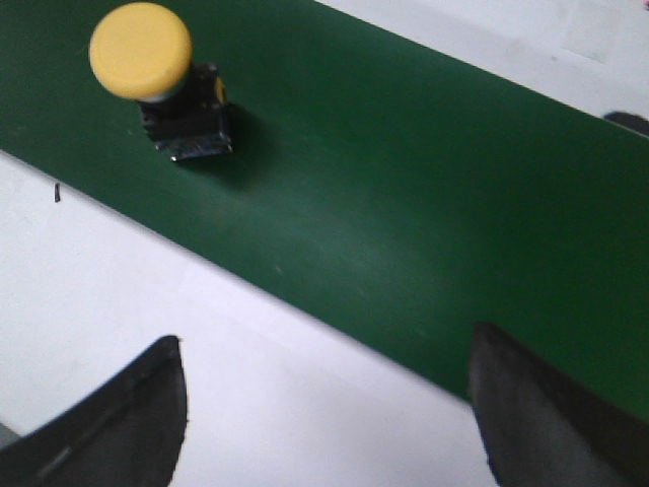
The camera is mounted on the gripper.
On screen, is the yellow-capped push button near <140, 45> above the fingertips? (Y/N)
Y
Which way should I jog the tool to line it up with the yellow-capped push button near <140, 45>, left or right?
left
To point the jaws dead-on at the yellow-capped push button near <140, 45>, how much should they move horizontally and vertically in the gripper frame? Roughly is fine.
left: 7 cm, then up: 7 cm
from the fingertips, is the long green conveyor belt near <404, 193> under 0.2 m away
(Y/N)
Y
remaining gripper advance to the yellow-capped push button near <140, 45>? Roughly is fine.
11 cm
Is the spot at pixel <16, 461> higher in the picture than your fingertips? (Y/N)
N
